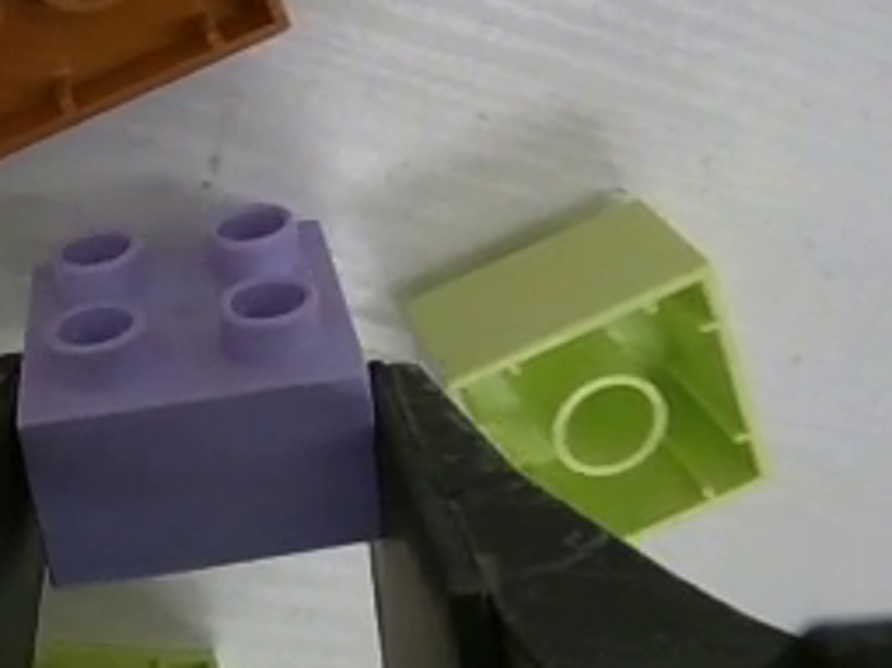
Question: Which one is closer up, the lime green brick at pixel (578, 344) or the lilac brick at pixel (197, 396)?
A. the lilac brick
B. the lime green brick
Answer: A. the lilac brick

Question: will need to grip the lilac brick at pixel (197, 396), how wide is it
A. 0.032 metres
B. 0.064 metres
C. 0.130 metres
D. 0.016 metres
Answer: A. 0.032 metres

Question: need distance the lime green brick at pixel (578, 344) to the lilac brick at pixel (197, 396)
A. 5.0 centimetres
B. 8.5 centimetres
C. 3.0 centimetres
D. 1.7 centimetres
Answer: A. 5.0 centimetres

